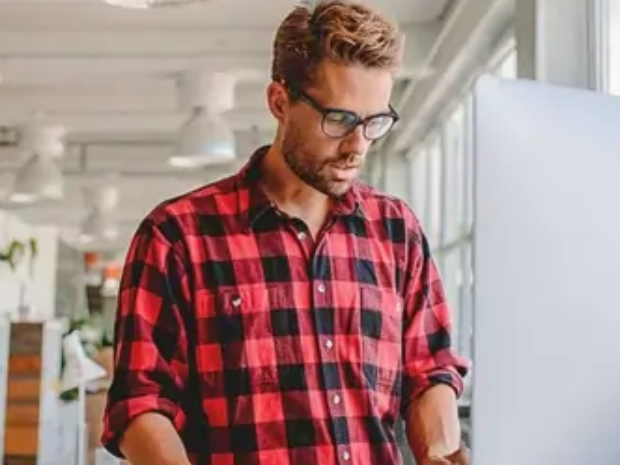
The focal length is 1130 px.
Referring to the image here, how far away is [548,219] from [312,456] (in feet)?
2.08

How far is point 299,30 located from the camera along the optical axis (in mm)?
1669

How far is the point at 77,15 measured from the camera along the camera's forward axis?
6.98 metres

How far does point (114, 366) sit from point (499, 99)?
0.74 m

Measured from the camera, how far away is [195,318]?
1699 millimetres

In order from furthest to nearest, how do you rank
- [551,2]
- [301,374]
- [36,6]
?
[36,6]
[551,2]
[301,374]

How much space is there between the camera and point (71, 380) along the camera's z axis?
460cm

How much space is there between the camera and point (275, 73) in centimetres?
170

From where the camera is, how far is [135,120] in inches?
373

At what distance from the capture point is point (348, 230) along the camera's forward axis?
1.81 meters

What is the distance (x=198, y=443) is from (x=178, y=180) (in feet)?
36.2

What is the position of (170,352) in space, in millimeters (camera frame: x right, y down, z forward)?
(-209, 180, 1688)

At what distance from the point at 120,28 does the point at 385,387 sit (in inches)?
229

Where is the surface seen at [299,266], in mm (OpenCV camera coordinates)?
(-16, 52, 1752)

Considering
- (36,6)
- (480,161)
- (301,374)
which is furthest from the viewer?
(36,6)

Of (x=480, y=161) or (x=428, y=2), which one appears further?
(x=428, y=2)

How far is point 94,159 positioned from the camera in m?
11.6

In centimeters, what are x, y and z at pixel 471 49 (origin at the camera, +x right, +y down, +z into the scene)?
(89, -102, 639)

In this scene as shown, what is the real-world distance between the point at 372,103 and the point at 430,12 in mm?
5556

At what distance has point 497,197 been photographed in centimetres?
117

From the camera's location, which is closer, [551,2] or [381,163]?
[551,2]

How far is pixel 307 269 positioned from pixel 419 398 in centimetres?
27

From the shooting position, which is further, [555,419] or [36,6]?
[36,6]
